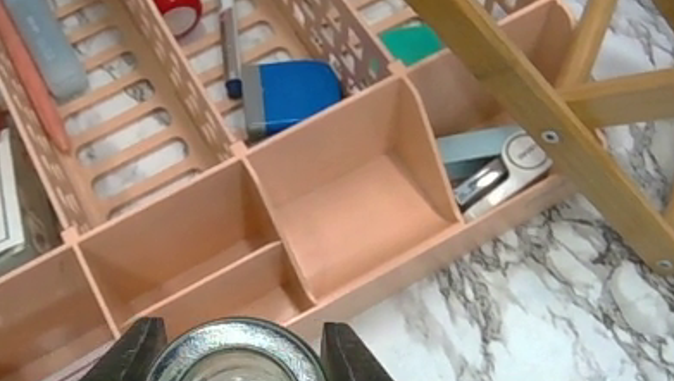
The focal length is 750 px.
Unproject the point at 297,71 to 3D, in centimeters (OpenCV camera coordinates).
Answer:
(-2.2, -6.4, 41.3)

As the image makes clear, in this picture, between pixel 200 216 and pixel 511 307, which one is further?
pixel 511 307

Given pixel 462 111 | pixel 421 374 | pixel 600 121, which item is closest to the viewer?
pixel 600 121

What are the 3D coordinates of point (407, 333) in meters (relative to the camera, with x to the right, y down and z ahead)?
(0.035, 0.072, 0.374)

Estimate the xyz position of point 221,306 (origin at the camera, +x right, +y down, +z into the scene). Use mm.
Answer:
(-54, 54, 343)

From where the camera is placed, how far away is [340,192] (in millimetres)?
380

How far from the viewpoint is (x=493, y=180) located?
386 mm

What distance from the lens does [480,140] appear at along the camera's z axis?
1.290 ft

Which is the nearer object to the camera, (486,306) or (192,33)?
(486,306)

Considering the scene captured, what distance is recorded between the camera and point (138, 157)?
1.372ft

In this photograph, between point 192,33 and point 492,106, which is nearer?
point 492,106

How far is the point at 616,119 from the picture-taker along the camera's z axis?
31.3 centimetres

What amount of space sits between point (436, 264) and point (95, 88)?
22.5cm

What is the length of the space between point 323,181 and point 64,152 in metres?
0.151

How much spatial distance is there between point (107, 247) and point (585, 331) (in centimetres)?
23.3

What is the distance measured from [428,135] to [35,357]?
0.215 meters

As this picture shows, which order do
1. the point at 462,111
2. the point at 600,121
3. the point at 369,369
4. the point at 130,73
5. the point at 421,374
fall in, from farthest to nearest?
1. the point at 130,73
2. the point at 462,111
3. the point at 421,374
4. the point at 600,121
5. the point at 369,369

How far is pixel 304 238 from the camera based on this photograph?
370 mm

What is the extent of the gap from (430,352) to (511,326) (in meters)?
0.043

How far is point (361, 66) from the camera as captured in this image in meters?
0.376

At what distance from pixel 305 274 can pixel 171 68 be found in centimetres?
13.8

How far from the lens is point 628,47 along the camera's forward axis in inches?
17.75

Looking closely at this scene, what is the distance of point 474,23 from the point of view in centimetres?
28.9
